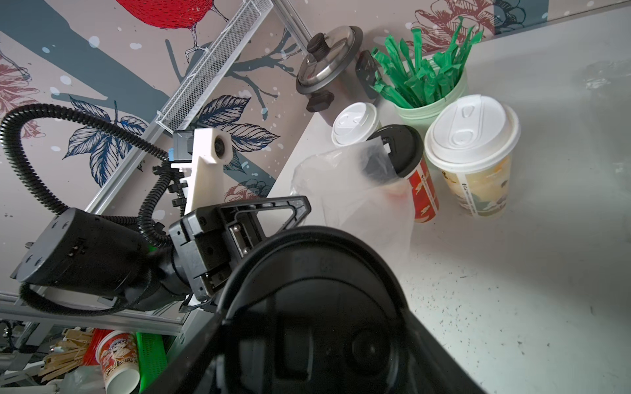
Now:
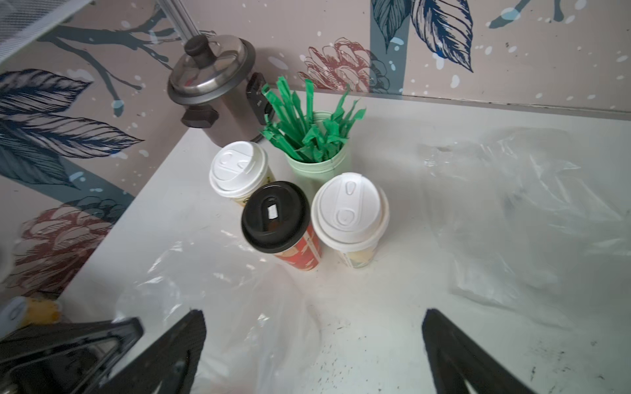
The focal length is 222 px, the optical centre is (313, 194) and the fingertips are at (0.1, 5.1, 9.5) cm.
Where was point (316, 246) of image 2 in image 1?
[432, 190]
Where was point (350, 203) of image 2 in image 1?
[468, 124]
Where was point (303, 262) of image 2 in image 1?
[418, 207]
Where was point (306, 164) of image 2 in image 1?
[416, 108]
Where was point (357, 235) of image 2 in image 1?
[478, 151]
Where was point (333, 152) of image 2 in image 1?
[446, 88]
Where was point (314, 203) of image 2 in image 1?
[427, 134]
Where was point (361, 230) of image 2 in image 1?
[483, 145]
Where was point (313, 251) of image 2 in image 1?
[428, 195]
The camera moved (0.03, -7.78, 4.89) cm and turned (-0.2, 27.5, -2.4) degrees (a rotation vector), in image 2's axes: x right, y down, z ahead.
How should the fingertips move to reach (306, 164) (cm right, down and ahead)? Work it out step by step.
Same point in image 1: (416, 108)
Lens distortion: small, but non-square pixels can throw off triangulation
Depth ~ 32.1 cm
Right of the camera ~ -1.1 cm
Down from the camera ~ -4.2 cm
Offset = (right, down, depth) - fingertips = (-1.1, -4.2, 32.1) - (0.1, 5.1, 9.5) = (-1.2, -9.3, 22.6) cm
Is that point where the fingertips would close? no
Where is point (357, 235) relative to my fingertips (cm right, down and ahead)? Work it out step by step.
Same point in image 1: (478, 151)
Lens distortion: small, but non-square pixels can throw off triangulation
Depth ~ 23.4 cm
Right of the camera ~ 4.7 cm
Down from the camera ~ 4.0 cm
Offset = (right, down, depth) - fingertips = (4.7, 4.0, 23.4) - (0.1, 5.1, 9.5) = (4.6, -1.1, 13.9) cm
Is that point where the fingertips would close? no
